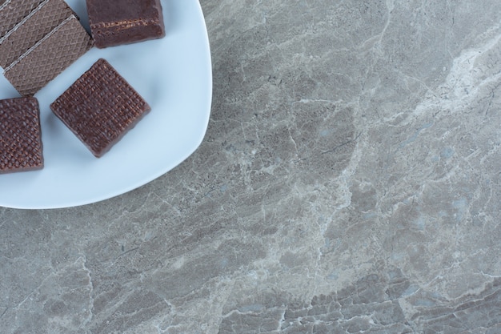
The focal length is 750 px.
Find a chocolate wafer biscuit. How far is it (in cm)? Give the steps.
Pixel: (100, 107)
Opposite edges: (67, 126), (134, 89)
Apparent size = sqrt((134 - 67)^2 + (126 - 89)^2) = 77 px
Real size ≈ 4.2 cm
Depth = focal length * real size / apparent size = 750 * 4.2 / 77 = 40.9 cm
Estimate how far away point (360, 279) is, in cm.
45.5
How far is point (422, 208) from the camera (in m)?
0.455
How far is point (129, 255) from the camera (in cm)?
45.1
